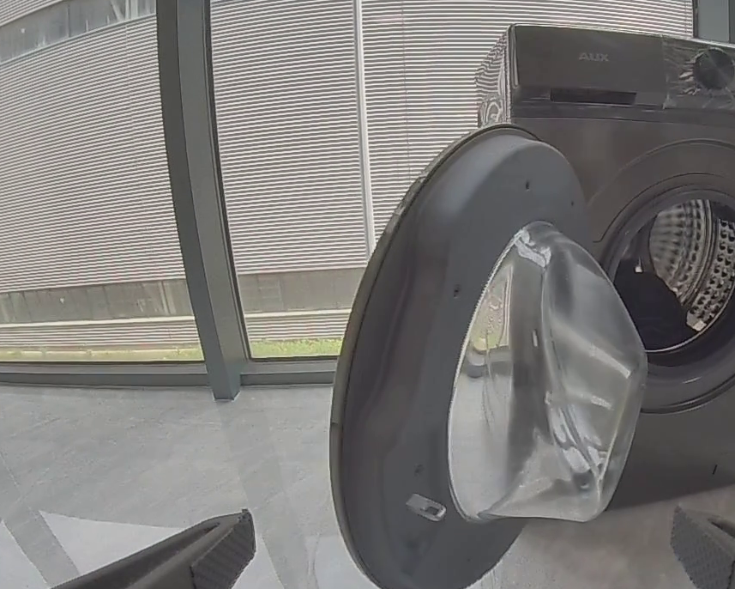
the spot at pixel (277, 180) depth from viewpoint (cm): 126.9
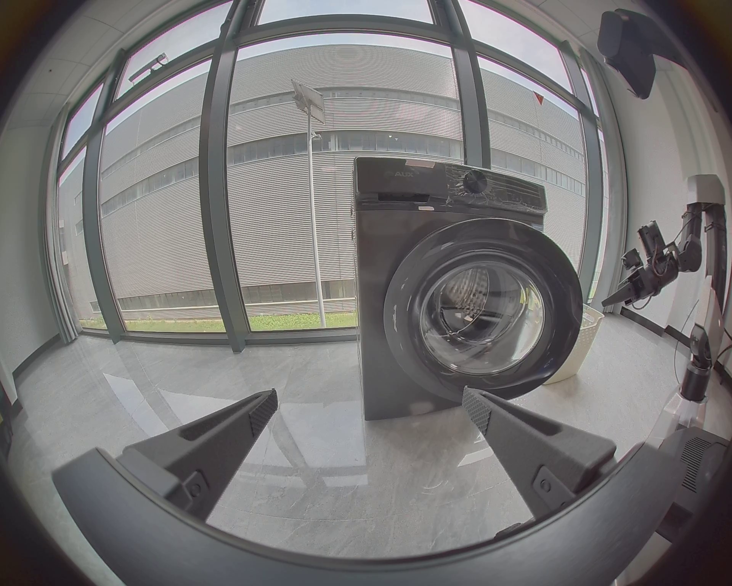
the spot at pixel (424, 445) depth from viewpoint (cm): 55.7
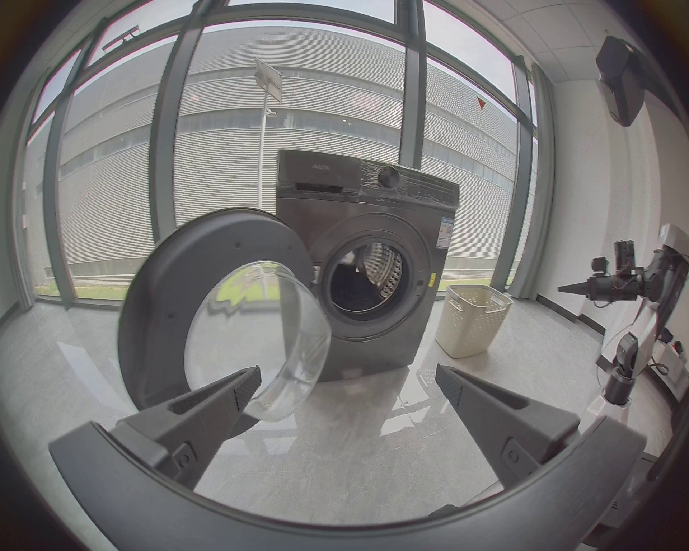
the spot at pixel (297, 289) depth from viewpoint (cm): 34.7
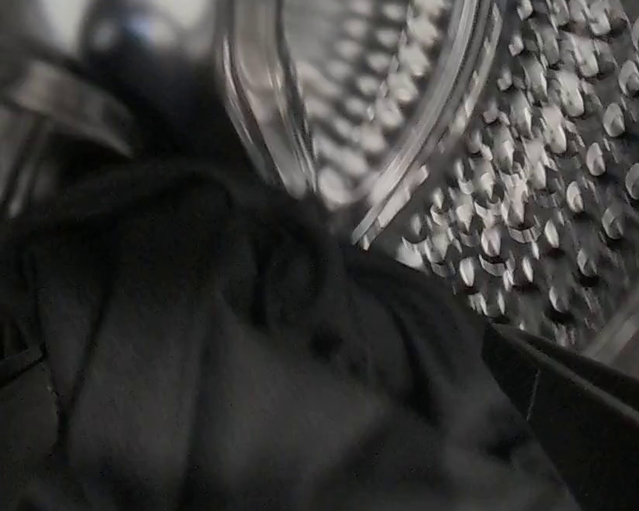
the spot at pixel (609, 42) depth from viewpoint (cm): 19.2
